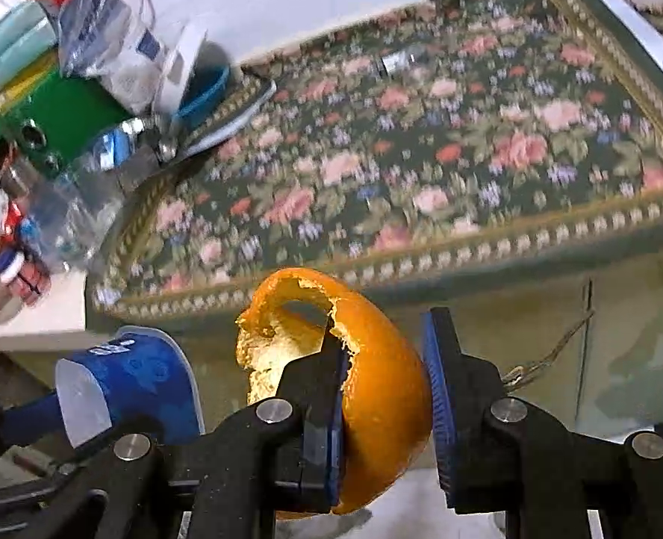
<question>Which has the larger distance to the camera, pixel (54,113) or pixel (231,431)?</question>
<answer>Pixel (54,113).</answer>
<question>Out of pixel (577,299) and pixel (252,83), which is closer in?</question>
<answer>Pixel (577,299).</answer>
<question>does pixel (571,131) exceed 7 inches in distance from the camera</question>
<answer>Yes.</answer>
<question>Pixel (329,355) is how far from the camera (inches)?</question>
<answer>4.1 inches.</answer>
